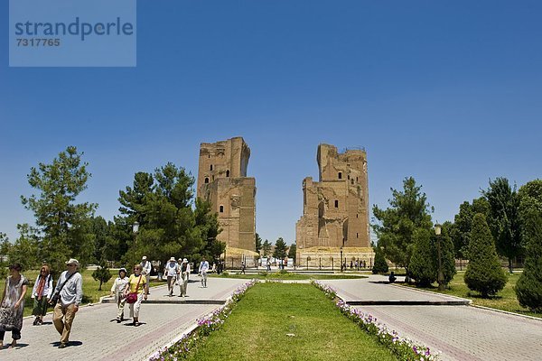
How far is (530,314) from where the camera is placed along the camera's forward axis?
12047mm

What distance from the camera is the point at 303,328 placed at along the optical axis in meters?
9.54

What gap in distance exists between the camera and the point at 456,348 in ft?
25.6

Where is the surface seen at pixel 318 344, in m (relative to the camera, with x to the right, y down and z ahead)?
(0.86, 2.98, 7.90)

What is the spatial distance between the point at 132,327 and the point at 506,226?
3661 centimetres

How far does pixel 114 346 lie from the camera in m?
7.89

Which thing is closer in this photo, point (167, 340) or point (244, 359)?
point (244, 359)

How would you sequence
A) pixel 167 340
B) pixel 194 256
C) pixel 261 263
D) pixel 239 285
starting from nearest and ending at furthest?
pixel 167 340, pixel 239 285, pixel 194 256, pixel 261 263

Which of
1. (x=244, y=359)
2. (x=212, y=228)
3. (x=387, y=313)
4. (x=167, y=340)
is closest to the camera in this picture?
(x=244, y=359)

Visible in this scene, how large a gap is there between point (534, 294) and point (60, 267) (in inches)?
579

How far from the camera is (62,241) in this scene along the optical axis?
49.7 ft

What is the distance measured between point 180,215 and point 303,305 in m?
14.2

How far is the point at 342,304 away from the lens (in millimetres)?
12727

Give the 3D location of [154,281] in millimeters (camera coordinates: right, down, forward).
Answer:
(-7676, 6609, 28531)

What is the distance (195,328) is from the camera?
876 centimetres

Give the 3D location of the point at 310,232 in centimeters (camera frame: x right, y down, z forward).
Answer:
(629, 831, 6956)

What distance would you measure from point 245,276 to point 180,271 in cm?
1733

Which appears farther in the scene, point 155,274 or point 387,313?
point 155,274

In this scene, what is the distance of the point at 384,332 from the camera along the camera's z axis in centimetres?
819

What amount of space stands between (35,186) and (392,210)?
1928 centimetres

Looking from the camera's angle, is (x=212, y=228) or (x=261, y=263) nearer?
(x=212, y=228)

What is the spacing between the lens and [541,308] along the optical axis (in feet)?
39.6

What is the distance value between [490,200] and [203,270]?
2907cm
